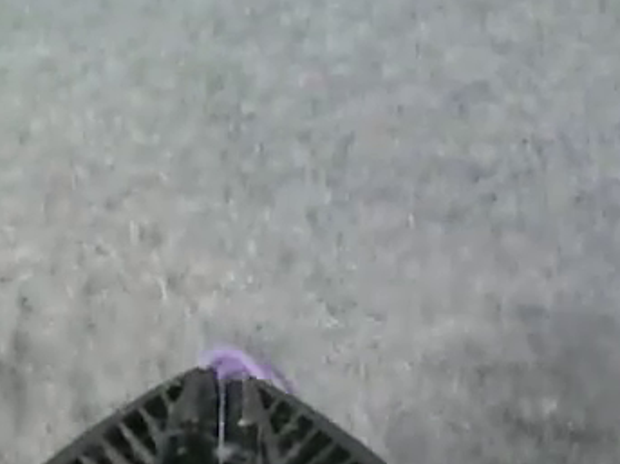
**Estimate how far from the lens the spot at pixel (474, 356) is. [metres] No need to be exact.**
0.30 metres

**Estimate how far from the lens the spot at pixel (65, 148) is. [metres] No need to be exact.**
0.36 metres

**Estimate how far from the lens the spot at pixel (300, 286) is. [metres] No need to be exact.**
0.32 metres

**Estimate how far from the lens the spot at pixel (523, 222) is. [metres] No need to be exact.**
0.32 metres

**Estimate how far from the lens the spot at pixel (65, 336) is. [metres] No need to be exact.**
0.31 metres

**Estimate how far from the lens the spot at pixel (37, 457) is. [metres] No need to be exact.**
0.29 metres

